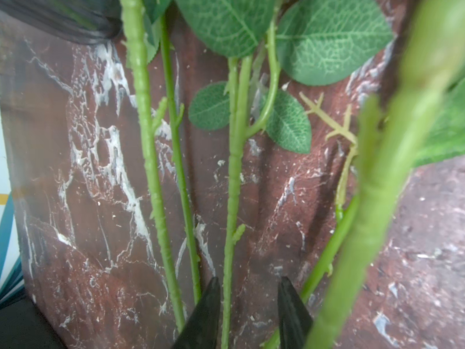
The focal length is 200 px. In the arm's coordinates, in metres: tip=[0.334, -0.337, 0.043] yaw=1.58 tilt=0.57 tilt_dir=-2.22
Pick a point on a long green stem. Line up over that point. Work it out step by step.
Long green stem: at (129, 12)
Where the gripper would land: (269, 256)
Error right in the image ≈ -0.036 m
Error up in the image ≈ 0.109 m
Image right, in the arm's axes = (cos(yaw), sin(yaw)) = (cos(1.58), sin(1.58)) = (-0.009, 1.000)
Image up, in the arm's axes = (-sin(yaw), cos(yaw)) = (-1.000, -0.009)
Move = error right × image right + error up × image up = -0.036 × (-0.009, 1.000) + 0.109 × (-1.000, -0.009) = (-0.109, -0.037) m
New position = tip + move = (0.334, -0.337) + (-0.109, -0.037) = (0.225, -0.374) m
Length of the move = √((-0.109)² + (-0.037)²) = 0.115 m
Lined up before the move (within 0.02 m)? 0.115 ≥ 0.02, so no
